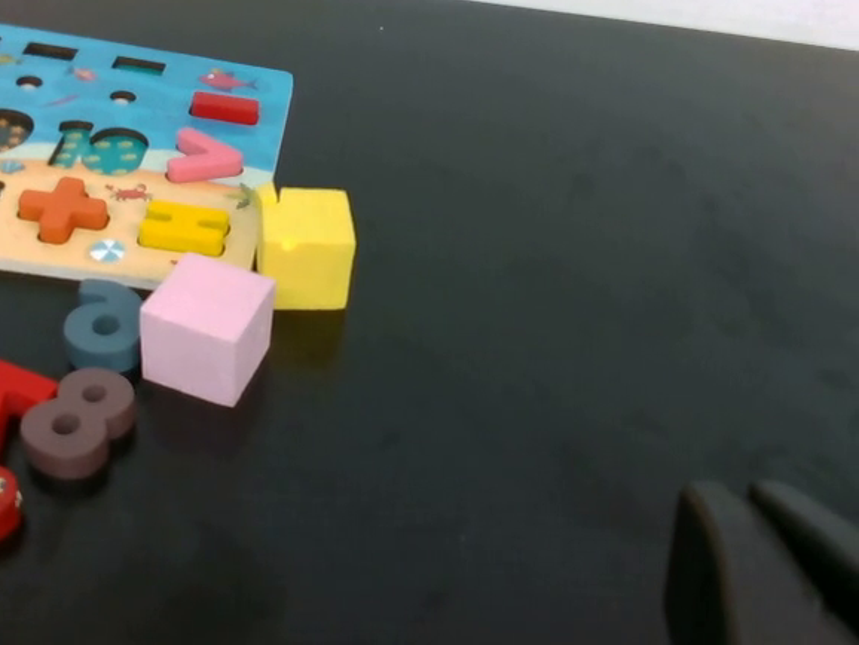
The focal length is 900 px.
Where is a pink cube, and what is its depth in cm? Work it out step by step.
Position in the image: (207, 318)
Opposite edges: (182, 392), (226, 264)
Size in the image = √((226 - 182)² + (392 - 264)²) = 135 px
True size ≈ 3.7 cm
Depth = focal length · true size / size in the image = 900 · 3.7 / 135 = 24.7 cm
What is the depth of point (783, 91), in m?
0.448
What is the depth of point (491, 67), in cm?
40.6
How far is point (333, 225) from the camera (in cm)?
26.7
